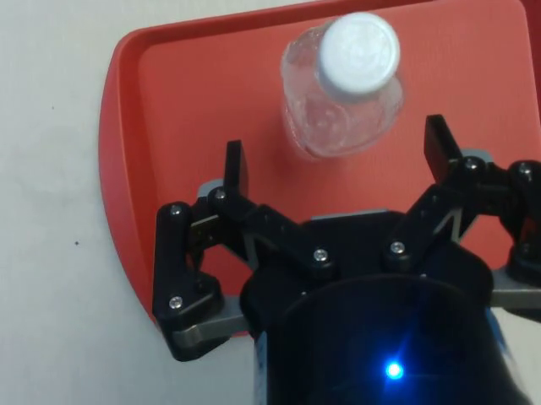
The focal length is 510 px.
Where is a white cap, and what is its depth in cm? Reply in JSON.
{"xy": [359, 48], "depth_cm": 19.9}
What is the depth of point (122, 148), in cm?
41.4
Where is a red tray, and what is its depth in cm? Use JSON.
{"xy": [173, 109], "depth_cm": 43.5}
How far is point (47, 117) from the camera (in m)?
0.440
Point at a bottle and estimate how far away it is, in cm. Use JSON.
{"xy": [342, 88], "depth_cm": 20.3}
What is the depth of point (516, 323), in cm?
43.2
